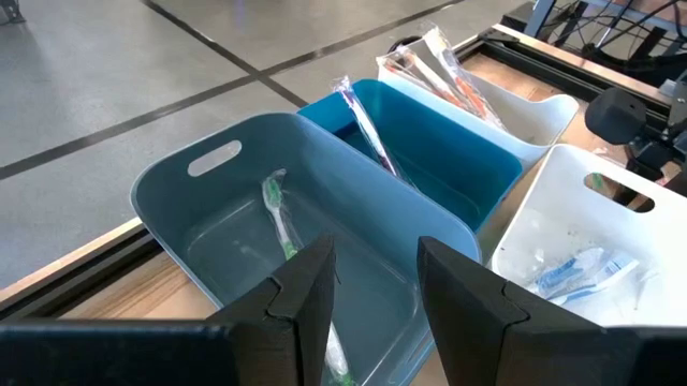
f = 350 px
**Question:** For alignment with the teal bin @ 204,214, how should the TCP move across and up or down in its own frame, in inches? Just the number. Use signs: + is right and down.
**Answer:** (-4.9, 2.1)

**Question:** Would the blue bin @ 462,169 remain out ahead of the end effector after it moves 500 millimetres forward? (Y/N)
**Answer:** N

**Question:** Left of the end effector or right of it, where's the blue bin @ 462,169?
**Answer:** right

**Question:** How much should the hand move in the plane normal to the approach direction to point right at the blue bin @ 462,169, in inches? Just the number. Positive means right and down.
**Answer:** (4.2, 1.6)

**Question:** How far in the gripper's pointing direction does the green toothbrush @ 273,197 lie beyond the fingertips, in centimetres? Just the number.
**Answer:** 18.9

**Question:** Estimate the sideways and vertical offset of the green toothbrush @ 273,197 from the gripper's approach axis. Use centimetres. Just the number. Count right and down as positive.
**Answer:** (-7.4, 5.0)

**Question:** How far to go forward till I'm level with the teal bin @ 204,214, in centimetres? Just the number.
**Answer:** 16.0

